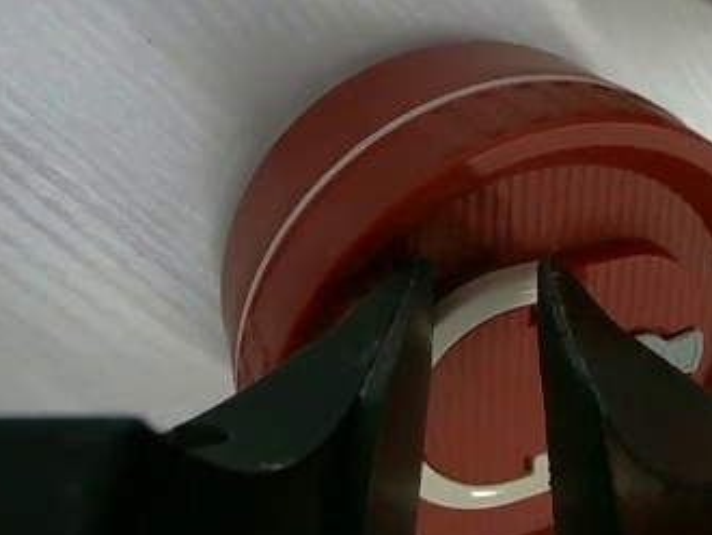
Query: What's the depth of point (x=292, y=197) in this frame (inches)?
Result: About 6 in.
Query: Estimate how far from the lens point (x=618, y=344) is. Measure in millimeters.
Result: It's 100 mm away.
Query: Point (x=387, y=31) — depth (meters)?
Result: Somewhere near 0.18 m.
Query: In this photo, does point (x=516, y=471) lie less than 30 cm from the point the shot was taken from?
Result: Yes.
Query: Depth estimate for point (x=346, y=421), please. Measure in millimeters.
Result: Somewhere near 82 mm.
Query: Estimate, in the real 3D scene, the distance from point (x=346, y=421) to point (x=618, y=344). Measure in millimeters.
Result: Roughly 37 mm.
